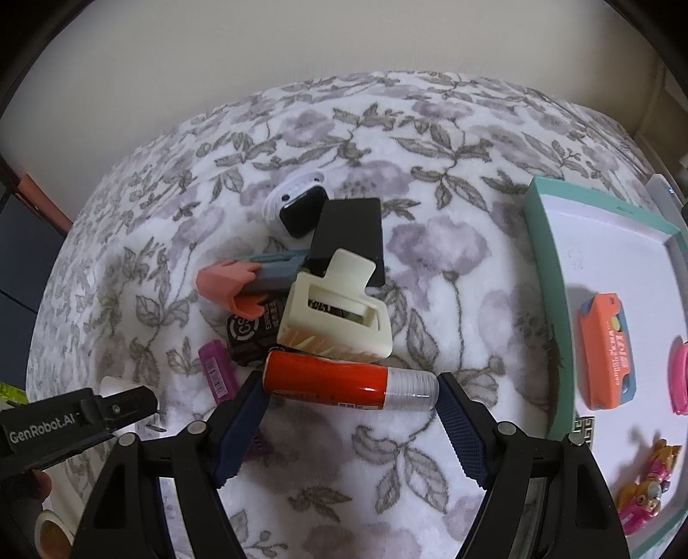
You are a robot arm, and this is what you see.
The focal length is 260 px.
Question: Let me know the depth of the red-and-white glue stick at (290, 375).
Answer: approx. 0.103 m

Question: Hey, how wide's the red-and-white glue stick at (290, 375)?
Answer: approx. 0.019 m

